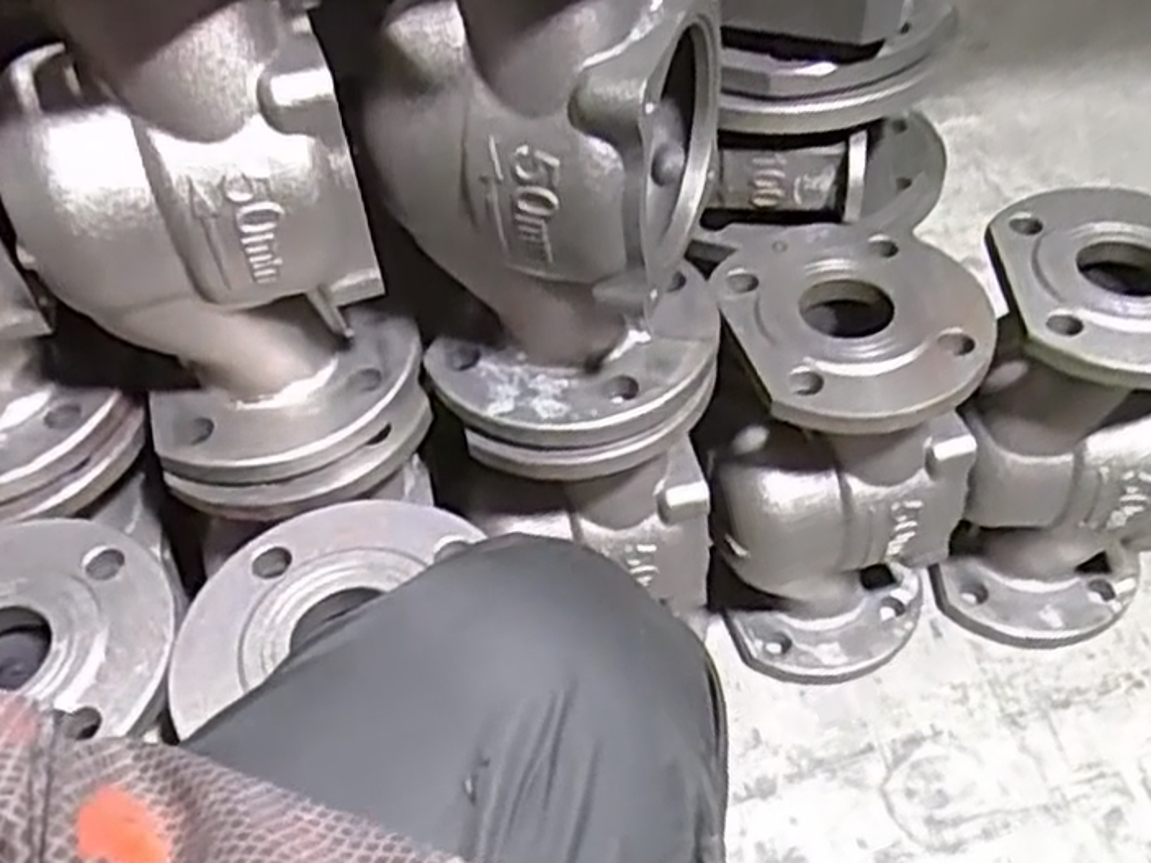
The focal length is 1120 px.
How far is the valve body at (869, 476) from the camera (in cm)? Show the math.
Edge pixels: (861, 219), (852, 679)
Actual size ≈ 29.5 cm
Size in the image = √((861 − 852)² + (679 − 219)²) = 460 px
Distance = focal length × actual size / size in the image = 1120 × 29.5 / 460 = 71.8 cm
